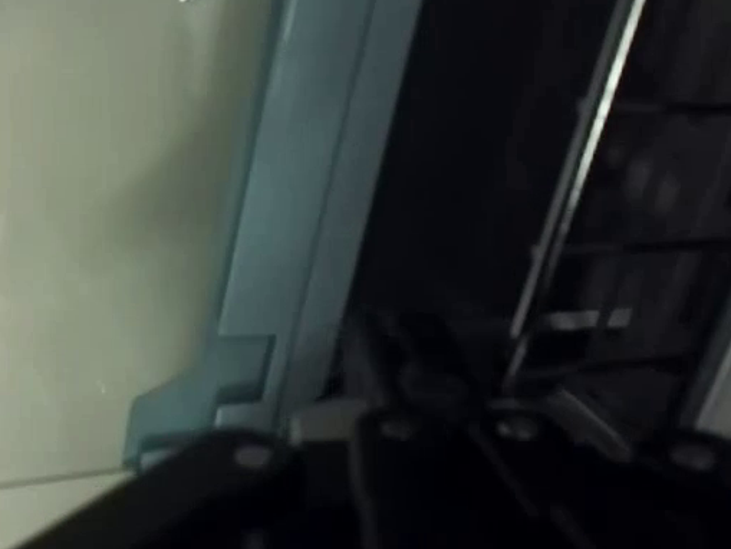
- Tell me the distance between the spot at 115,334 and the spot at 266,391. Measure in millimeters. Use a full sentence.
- The estimated distance from the spot at 266,391 to the spot at 115,334 is 31 mm.
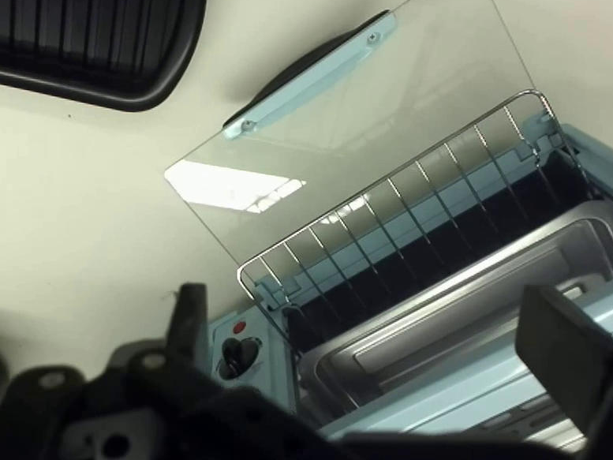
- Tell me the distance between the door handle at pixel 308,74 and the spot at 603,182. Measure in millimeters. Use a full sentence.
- The estimated distance from the spot at 603,182 to the door handle at pixel 308,74 is 200 mm.
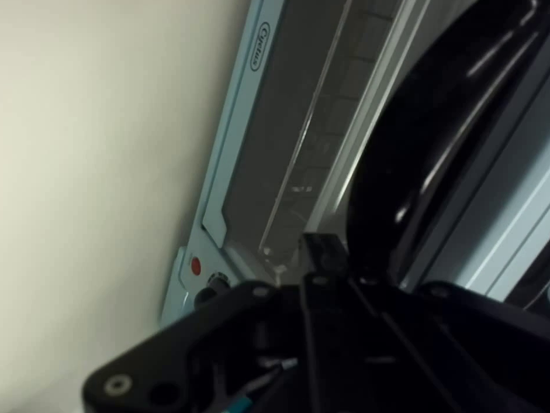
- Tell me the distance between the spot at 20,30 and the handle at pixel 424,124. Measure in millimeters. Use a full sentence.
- The estimated distance from the handle at pixel 424,124 to the spot at 20,30 is 199 mm.
